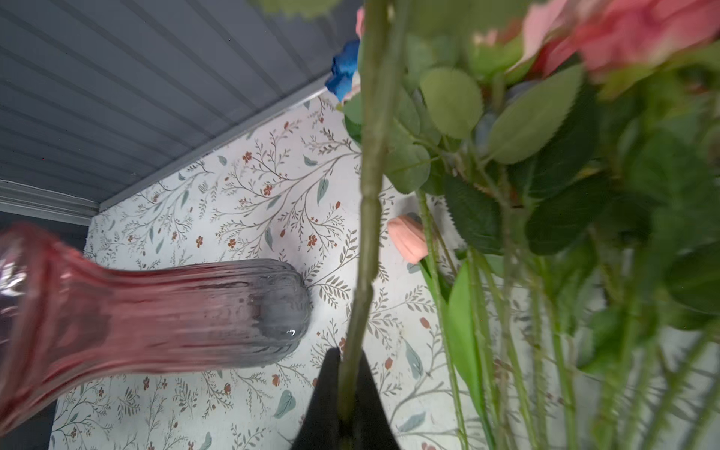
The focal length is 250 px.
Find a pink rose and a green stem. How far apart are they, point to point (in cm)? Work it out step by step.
Pink rose: at (406, 233), depth: about 22.5 cm
Green stem: at (426, 218), depth: about 19.8 cm
Gap across the image: about 1.6 cm
Depth gap = 22.5 - 19.8 = 2.7 cm
Straight-line distance = sqrt(gap across the image^2 + depth gap^2) = sqrt(1.6^2 + 2.7^2) = 3.1 cm
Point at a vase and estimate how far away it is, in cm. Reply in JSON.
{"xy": [91, 321], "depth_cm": 12.7}
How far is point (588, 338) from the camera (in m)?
0.15
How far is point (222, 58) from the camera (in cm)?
34.0
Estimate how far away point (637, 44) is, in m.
0.13
